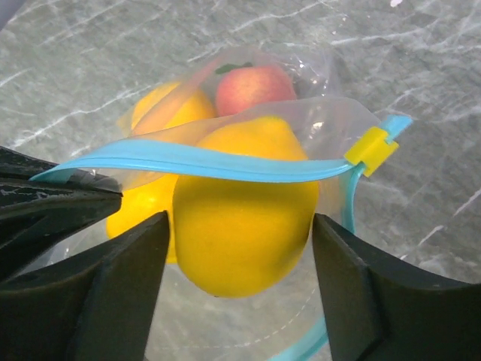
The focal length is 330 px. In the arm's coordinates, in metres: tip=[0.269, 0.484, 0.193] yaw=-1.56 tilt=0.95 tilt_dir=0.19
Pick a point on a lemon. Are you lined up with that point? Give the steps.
Lemon: at (240, 219)
Going straight down, the gripper lands at: (242, 220)
Error right in the image ≈ 0.006 m
Error up in the image ≈ 0.002 m
Image right, in the arm's axes = (cos(yaw), sin(yaw)) = (cos(-1.56), sin(-1.56)) = (0.011, -1.000)
Image up, in the arm's axes = (-sin(yaw), cos(yaw)) = (1.000, 0.011)
Move = error right × image right + error up × image up = 0.006 × (0.011, -1.000) + 0.002 × (1.000, 0.011) = (0.002, -0.006) m
Goal = tip + move = (0.269, 0.484) + (0.002, -0.006) = (0.271, 0.478) m
Distance to move = √(0.002² + (-0.006)²) = 0.006 m
Lined up (within 0.02 m)? 0.006 < 0.02, so yes
